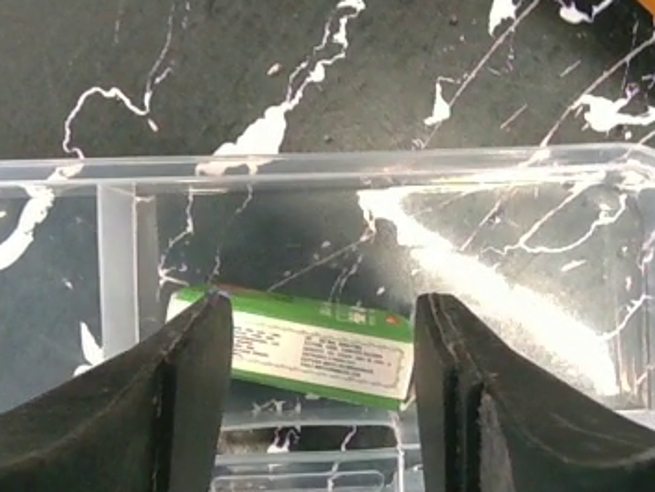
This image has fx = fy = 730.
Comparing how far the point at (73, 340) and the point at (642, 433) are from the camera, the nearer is the point at (642, 433).
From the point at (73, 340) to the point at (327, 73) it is 10.1 cm.
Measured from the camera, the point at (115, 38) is 20.2 cm away.
